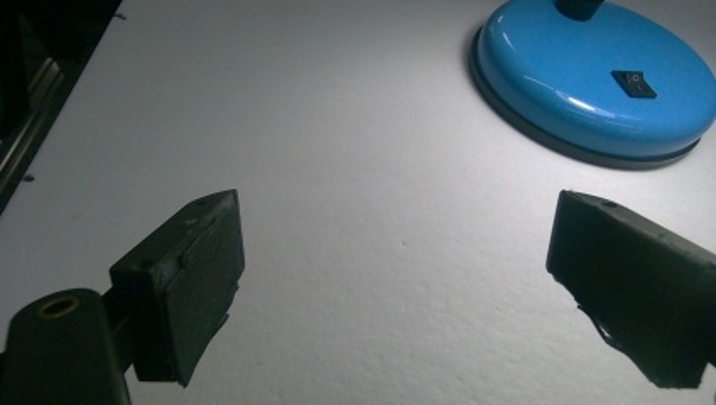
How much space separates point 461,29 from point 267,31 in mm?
134

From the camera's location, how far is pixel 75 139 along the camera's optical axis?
0.545 feet

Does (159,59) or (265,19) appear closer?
(159,59)

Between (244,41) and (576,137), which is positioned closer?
(576,137)

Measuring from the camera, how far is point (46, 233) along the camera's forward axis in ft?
0.456

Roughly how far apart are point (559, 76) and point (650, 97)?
4.8 centimetres

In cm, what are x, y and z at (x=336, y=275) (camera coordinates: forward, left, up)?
(14.2, 0.8, -2.8)

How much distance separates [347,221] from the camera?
157 millimetres

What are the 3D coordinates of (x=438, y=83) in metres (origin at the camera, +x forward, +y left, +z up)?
(0.219, -0.048, 0.071)

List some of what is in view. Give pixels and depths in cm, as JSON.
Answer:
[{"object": "little black rocker switch", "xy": [634, 81], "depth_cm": 19.5}]

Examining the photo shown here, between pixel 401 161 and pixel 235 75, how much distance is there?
0.105 m

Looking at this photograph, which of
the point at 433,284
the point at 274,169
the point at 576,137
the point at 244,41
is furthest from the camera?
the point at 244,41

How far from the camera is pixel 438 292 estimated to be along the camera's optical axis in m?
0.142

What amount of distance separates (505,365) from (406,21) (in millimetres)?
225

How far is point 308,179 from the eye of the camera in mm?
167

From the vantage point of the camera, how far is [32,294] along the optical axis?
0.414ft

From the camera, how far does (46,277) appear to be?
13.0 centimetres

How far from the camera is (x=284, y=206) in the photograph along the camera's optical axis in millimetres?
157
